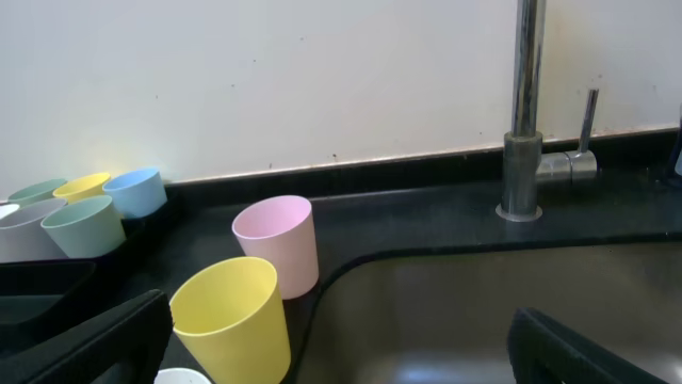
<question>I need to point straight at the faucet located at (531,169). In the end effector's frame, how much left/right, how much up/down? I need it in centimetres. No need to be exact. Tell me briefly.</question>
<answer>Move the gripper 20 cm right and 8 cm down.</answer>
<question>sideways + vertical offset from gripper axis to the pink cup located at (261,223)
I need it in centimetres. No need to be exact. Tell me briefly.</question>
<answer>Shift 8 cm left and 12 cm down.</answer>
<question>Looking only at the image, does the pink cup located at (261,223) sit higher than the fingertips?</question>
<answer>Yes.</answer>
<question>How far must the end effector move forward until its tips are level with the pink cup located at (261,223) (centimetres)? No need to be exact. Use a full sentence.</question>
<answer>In the pointing direction, the distance still to close between the jaws and the pink cup located at (261,223) is 22 cm.</answer>
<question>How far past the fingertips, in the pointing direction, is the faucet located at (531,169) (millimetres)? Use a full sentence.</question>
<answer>Ignoring sideways offset, the faucet located at (531,169) is ahead of the fingertips along the gripper's pointing direction by 267 mm.</answer>
